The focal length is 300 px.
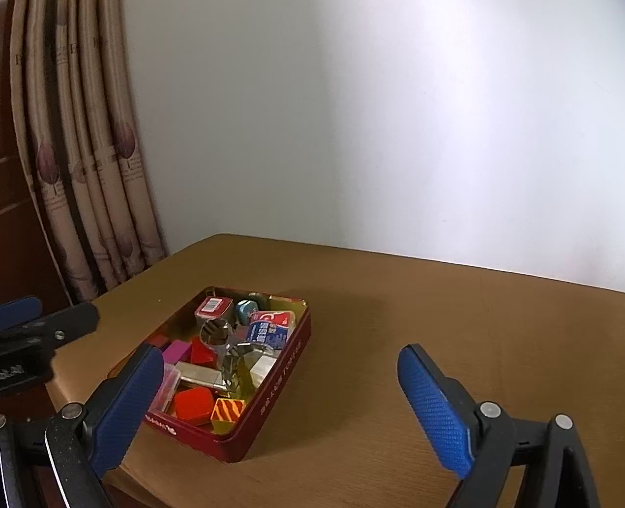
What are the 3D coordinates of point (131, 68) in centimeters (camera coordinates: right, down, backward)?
(-60.6, -65.4, -76.8)

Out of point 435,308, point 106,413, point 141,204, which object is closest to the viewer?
point 106,413

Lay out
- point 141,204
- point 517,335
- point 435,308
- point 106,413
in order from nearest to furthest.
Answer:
point 106,413
point 517,335
point 435,308
point 141,204

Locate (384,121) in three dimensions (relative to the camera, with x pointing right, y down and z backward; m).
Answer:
(0.149, -0.263, -0.558)

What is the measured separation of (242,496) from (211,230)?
0.778 meters

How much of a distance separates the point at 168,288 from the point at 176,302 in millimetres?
68

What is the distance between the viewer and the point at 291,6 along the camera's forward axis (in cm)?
50.8

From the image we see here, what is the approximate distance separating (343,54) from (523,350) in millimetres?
619

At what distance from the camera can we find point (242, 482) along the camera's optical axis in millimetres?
225

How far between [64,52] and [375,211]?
104.0 centimetres

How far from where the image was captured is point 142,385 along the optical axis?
8.5 centimetres

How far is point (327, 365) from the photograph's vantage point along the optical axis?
37.7 centimetres

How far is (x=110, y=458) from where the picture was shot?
5.7 centimetres

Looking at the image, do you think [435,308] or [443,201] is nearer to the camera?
[435,308]

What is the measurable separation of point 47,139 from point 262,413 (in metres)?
0.940

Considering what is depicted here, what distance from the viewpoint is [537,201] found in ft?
1.578

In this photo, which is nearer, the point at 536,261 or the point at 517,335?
the point at 517,335

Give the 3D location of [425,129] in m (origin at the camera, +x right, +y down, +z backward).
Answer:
(0.225, -0.240, -0.531)

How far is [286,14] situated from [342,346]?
0.677 meters

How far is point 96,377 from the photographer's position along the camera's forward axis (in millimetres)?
335

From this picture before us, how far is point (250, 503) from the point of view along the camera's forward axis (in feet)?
0.671

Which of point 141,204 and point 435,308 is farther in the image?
point 141,204

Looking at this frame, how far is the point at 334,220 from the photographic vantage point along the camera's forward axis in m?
0.695
